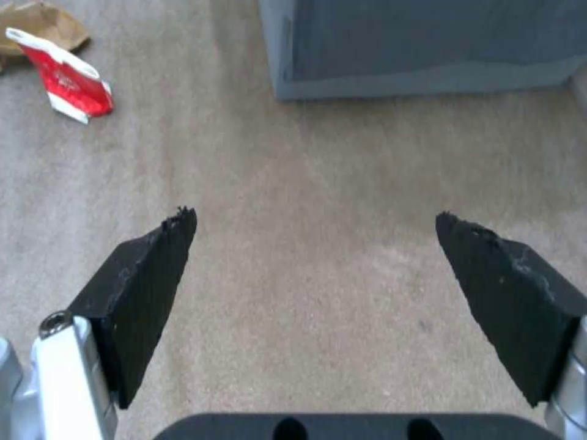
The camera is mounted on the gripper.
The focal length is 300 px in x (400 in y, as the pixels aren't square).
(1) How far from the camera would you say the surface at (23, 293) is?
Solution: The surface at (23, 293) sits about 45.6 centimeters away.
(2) whats closer to the camera the surface at (557, 112) or the surface at (371, 144)
Solution: That's the surface at (371, 144).
(3) I want the depth gap: how far behind the surface at (243, 249) is the surface at (455, 198)?
Solution: 10.1 centimeters.
(4) Less than 100 centimeters from the camera: is that where the surface at (539, 67) is?
Solution: Yes
(5) Quick one: depth of the surface at (331, 90)?
Solution: About 63.4 centimeters.
